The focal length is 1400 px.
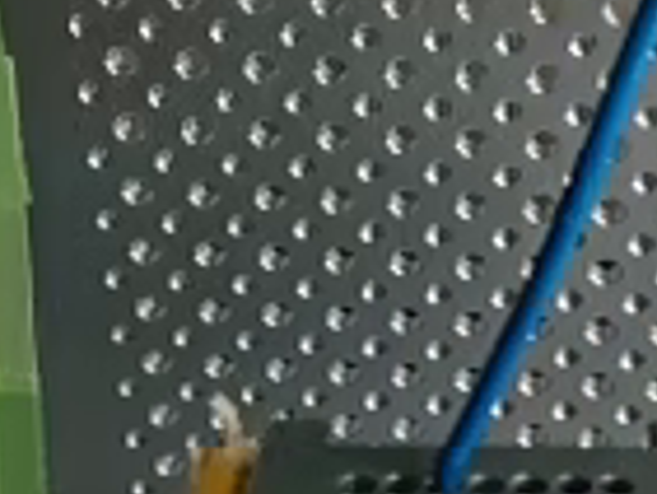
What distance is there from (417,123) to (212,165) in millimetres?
62

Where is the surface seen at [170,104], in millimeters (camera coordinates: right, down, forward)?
(-45, -41, 410)

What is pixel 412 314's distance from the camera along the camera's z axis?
433 millimetres

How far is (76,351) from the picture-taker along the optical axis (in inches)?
17.89

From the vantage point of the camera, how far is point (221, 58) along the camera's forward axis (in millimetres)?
401

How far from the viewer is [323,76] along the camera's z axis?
0.401m

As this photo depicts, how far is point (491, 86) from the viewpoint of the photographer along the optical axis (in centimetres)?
39.1

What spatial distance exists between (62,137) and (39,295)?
0.055m

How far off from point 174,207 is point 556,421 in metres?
0.136

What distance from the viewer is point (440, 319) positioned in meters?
0.428

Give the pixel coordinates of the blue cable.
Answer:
[594,142]

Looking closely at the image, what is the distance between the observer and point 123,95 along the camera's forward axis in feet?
1.348

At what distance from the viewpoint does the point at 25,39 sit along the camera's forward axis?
16.09 inches

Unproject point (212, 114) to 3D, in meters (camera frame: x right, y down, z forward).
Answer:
(-0.033, -0.038, 0.409)
